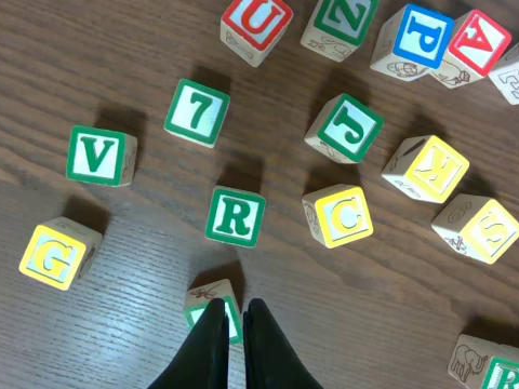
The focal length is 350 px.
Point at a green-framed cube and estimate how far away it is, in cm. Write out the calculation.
Pixel: (200, 104)
Opposite edges: (188, 139), (206, 87)
Span in the image = √((206 − 188)² + (139 − 87)²) = 55 px
Physical span ≈ 3.0 cm
Depth = focal length × physical span ÷ span in the image = 350 × 3.0 ÷ 55 = 19.1 cm
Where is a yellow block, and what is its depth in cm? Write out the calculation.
Pixel: (342, 206)
Opposite edges: (337, 192), (350, 241)
Span in the image = √((350 − 337)² + (241 − 192)²) = 51 px
Physical span ≈ 3.0 cm
Depth = focal length × physical span ÷ span in the image = 350 × 3.0 ÷ 51 = 20.6 cm
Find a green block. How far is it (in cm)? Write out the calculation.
Pixel: (102, 157)
Opposite edges: (97, 184), (106, 129)
Span in the image = √((106 − 97)² + (184 − 129)²) = 56 px
Physical span ≈ 3.0 cm
Depth = focal length × physical span ÷ span in the image = 350 × 3.0 ÷ 56 = 18.8 cm
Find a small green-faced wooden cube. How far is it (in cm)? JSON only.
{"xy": [204, 291], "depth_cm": 22.1}
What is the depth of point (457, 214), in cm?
22.1
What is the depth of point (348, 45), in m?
0.199
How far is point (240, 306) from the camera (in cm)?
23.5
